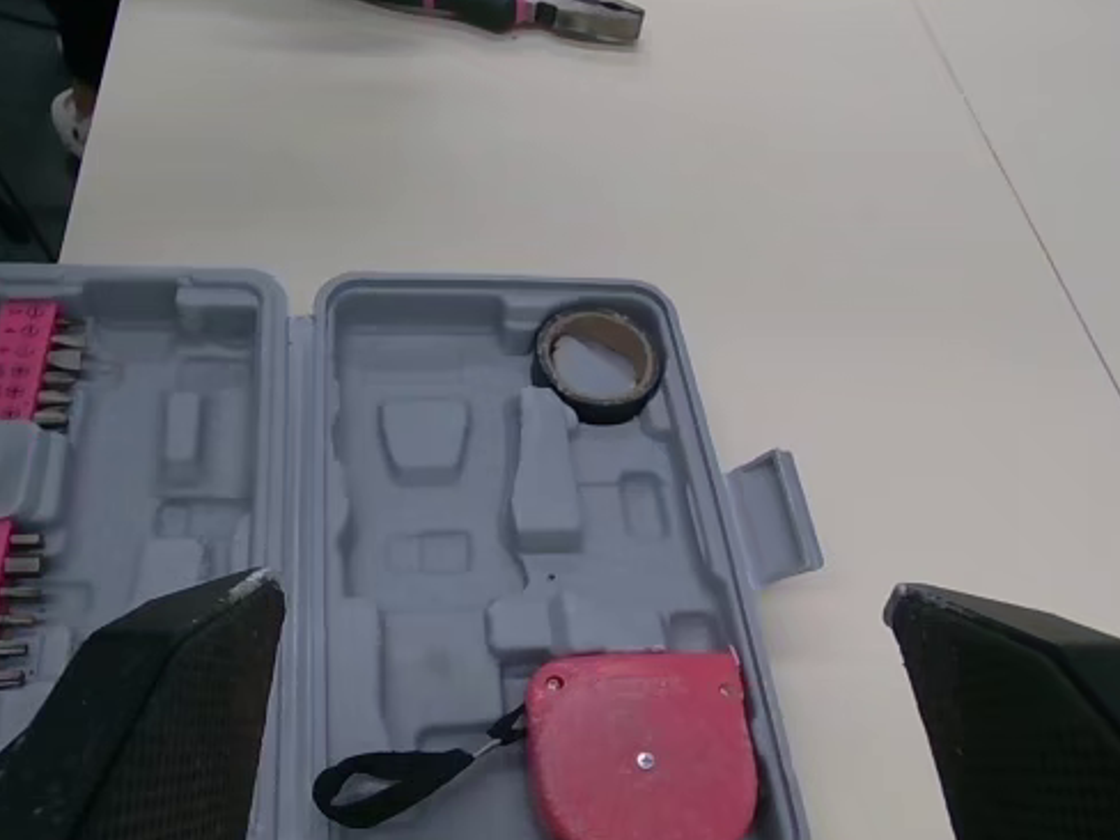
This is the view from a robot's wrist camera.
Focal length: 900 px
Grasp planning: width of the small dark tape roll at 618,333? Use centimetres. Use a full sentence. To fit around the small dark tape roll at 618,333, the fingers should spread 4.3 cm.
